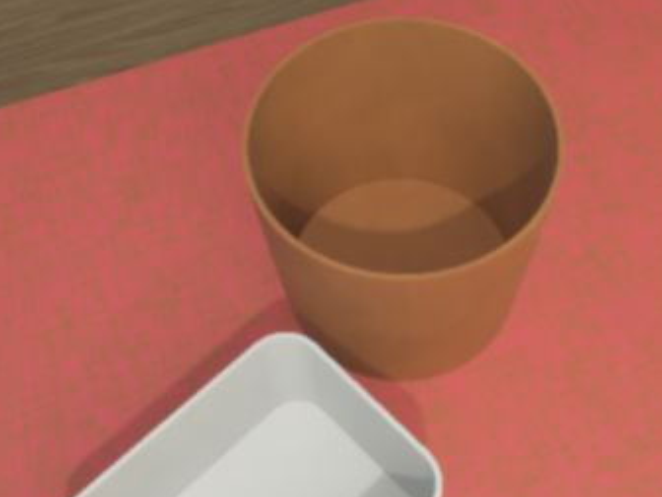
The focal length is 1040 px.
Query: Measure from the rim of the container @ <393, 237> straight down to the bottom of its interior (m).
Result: 0.096
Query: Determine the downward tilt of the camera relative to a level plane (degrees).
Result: 60
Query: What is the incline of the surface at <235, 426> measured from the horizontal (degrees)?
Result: 90
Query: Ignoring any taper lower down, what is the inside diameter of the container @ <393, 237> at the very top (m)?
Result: 0.108
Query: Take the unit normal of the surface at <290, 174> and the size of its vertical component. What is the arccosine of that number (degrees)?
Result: 86
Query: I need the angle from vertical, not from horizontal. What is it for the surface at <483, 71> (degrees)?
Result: 3
